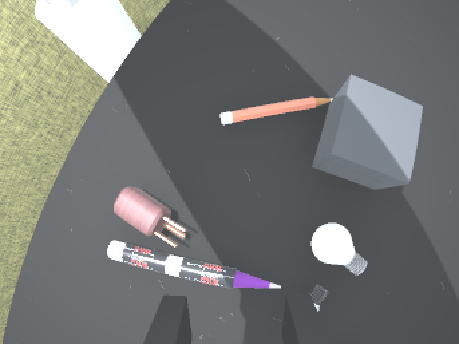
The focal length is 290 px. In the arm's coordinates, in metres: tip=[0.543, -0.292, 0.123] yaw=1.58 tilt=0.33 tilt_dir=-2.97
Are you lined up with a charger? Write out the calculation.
Charger: pixel (146, 214)
Spot straight below the gripper: (243, 267)
Gap right in the picture ≈ -0.065 m
Gap up in the picture ≈ 0.042 m
Picture right, in the arm's axes = (cos(yaw), sin(yaw)) = (cos(1.58), sin(1.58)) = (-0.009, 1.000)
Picture up, in the arm's axes = (-sin(yaw), cos(yaw)) = (-1.000, -0.009)
Move = gap right × picture right + gap up × picture up = -0.065 × (-0.009, 1.000) + 0.042 × (-1.000, -0.009) = (-0.041, -0.065) m
Target = tip + move = (0.543, -0.292) + (-0.041, -0.065) = (0.502, -0.357) m
Distance to move = √((-0.041)² + (-0.065)²) = 0.077 m
Lined up (within 0.02 m)? 0.077 ≥ 0.02, so no
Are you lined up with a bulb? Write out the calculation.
Bulb: pixel (336, 248)
Spot straight below the gripper: (243, 267)
Gap right in the picture ≈ 0.065 m
Gap up in the picture ≈ 0.016 m
Picture right, in the arm's axes = (cos(yaw), sin(yaw)) = (cos(1.58), sin(1.58)) = (-0.009, 1.000)
Picture up, in the arm's axes = (-sin(yaw), cos(yaw)) = (-1.000, -0.009)
Move = gap right × picture right + gap up × picture up = 0.065 × (-0.009, 1.000) + 0.016 × (-1.000, -0.009) = (-0.017, 0.065) m
Target = tip + move = (0.543, -0.292) + (-0.017, 0.065) = (0.526, -0.227) m
Distance to move = √((-0.017)² + 0.065²) = 0.067 m
Lined up (within 0.02 m)? 0.067 ≥ 0.02, so no
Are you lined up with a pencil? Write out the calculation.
Pencil: pixel (272, 109)
Spot straight below the gripper: (243, 267)
Gap right in the picture ≈ 0.025 m
Gap up in the picture ≈ 0.121 m
Picture right, in the arm's axes = (cos(yaw), sin(yaw)) = (cos(1.58), sin(1.58)) = (-0.009, 1.000)
Picture up, in the arm's axes = (-sin(yaw), cos(yaw)) = (-1.000, -0.009)
Move = gap right × picture right + gap up × picture up = 0.025 × (-0.009, 1.000) + 0.121 × (-1.000, -0.009) = (-0.121, 0.024) m
Target = tip + move = (0.543, -0.292) + (-0.121, 0.024) = (0.422, -0.268) m
Distance to move = √((-0.121)² + 0.024²) = 0.123 m
Lined up (within 0.02 m)? 0.123 ≥ 0.02, so no
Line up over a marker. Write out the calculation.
Marker: pixel (184, 267)
Spot straight below the gripper: (243, 267)
Gap right in the picture ≈ -0.043 m
Gap up in the picture ≈ 0.002 m
Picture right, in the arm's axes = (cos(yaw), sin(yaw)) = (cos(1.58), sin(1.58)) = (-0.009, 1.000)
Picture up, in the arm's axes = (-sin(yaw), cos(yaw)) = (-1.000, -0.009)
Move = gap right × picture right + gap up × picture up = -0.043 × (-0.009, 1.000) + 0.002 × (-1.000, -0.009) = (-0.002, -0.043) m
Target = tip + move = (0.543, -0.292) + (-0.002, -0.043) = (0.541, -0.335) m
Distance to move = √((-0.002)² + (-0.043)²) = 0.043 m
Lined up before moving (within 0.02 m)? 0.043 ≥ 0.02, so no
